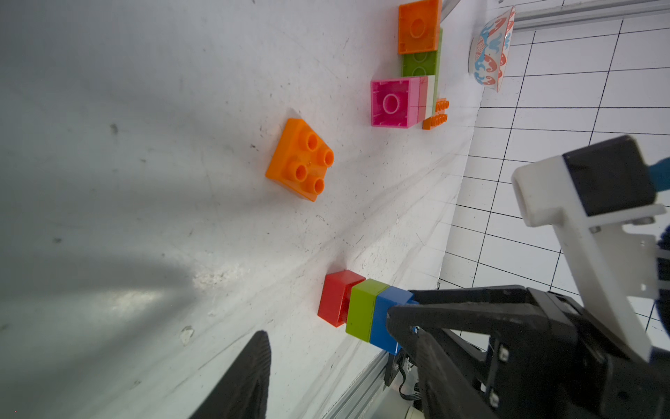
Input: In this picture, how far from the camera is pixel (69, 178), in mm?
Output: Somewhere near 63 mm.
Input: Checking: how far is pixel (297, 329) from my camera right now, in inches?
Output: Close to 6.6 in.
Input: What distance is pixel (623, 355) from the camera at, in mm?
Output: It's 103 mm away.
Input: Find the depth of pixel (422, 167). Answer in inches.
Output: It's 13.1 in away.
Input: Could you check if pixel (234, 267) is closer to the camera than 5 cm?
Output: no
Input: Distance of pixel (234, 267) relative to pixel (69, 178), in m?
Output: The distance is about 0.063 m.
